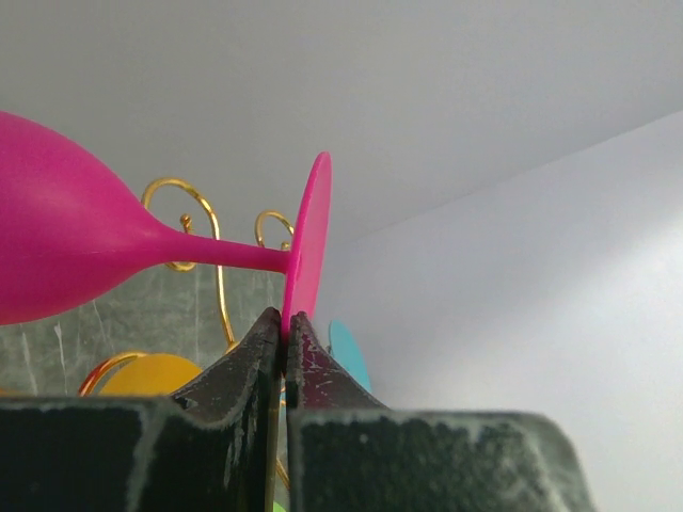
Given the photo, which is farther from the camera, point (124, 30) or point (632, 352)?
point (632, 352)

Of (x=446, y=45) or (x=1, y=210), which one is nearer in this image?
(x=1, y=210)

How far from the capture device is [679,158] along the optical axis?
84.4cm

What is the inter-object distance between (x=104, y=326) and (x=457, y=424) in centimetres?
60.3

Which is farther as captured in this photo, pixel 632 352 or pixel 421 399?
pixel 421 399

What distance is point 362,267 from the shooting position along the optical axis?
3.474 ft

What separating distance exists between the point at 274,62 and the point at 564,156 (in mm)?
677

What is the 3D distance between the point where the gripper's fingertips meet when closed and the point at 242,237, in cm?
73.4

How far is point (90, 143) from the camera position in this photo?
0.478 metres

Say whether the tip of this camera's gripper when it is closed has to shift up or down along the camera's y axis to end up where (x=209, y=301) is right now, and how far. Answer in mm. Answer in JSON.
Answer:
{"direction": "down", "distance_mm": 57}

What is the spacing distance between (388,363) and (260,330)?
3.035 feet

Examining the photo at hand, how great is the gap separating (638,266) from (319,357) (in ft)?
3.008

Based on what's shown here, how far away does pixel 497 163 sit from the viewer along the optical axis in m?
0.864

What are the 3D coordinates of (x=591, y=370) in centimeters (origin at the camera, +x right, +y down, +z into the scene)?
(44.7, 20.6, 85.6)

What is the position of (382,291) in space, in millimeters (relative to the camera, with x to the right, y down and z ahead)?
(89, 79, 1033)

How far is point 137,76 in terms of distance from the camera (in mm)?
411

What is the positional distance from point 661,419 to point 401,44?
2.490 ft

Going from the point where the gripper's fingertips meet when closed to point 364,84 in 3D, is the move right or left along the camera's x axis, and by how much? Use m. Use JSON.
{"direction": "right", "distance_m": 0.043}

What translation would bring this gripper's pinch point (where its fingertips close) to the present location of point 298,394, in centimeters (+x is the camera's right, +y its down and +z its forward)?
(1.0, 0.5, -7.1)

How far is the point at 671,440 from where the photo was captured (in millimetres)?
798

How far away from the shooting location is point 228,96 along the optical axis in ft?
1.562

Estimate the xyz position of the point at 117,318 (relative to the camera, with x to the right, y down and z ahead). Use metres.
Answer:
(-0.288, 0.080, 0.571)

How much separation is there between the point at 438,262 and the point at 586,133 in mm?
357

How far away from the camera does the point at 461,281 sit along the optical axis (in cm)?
96.7

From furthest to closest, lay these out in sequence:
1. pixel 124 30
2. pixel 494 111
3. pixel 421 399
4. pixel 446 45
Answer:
pixel 421 399 → pixel 494 111 → pixel 446 45 → pixel 124 30

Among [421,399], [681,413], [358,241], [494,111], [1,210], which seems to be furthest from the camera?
[358,241]

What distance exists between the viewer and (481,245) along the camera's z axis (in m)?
0.960
